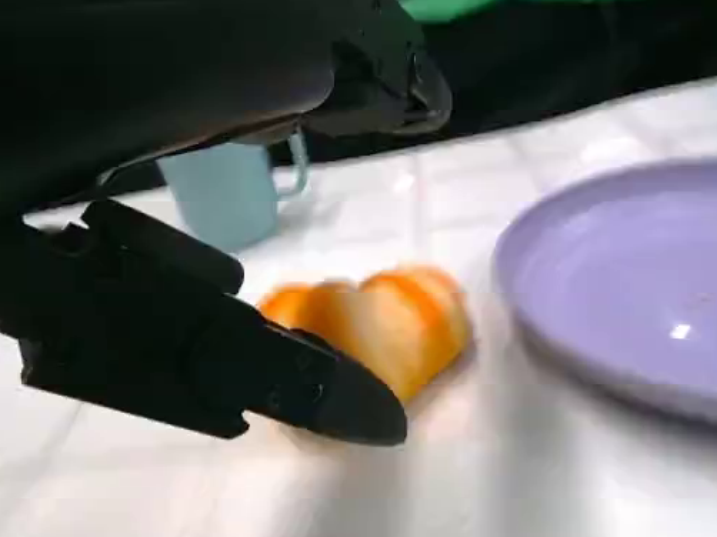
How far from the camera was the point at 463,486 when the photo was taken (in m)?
0.193

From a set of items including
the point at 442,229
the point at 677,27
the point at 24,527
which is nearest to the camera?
the point at 24,527

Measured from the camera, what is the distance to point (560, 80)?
27.22 inches

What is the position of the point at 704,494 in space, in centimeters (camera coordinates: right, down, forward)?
(10.4, 6.8, 17.2)

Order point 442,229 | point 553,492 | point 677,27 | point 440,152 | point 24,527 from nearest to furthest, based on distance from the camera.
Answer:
point 553,492 → point 24,527 → point 442,229 → point 440,152 → point 677,27

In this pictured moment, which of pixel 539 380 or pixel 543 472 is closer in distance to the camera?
pixel 543 472

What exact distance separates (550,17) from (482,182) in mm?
373

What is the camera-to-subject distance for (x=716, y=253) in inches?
10.52

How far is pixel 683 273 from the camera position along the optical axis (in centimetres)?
26.0

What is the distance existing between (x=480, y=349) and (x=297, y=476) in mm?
97

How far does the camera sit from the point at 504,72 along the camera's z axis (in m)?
0.699

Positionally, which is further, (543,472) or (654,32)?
(654,32)

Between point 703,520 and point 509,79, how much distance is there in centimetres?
62.5

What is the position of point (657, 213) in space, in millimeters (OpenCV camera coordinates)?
(156, -29, 296)

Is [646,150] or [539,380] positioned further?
[646,150]

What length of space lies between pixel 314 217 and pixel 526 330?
9.13 inches

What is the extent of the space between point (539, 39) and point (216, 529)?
670 mm

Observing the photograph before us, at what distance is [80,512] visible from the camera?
0.716ft

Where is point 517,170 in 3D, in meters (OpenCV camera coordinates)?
(0.121, -0.075, 0.429)

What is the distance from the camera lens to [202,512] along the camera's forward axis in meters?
0.206

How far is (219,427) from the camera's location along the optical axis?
96 millimetres

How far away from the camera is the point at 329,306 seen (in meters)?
0.216

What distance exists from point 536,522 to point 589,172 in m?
0.286
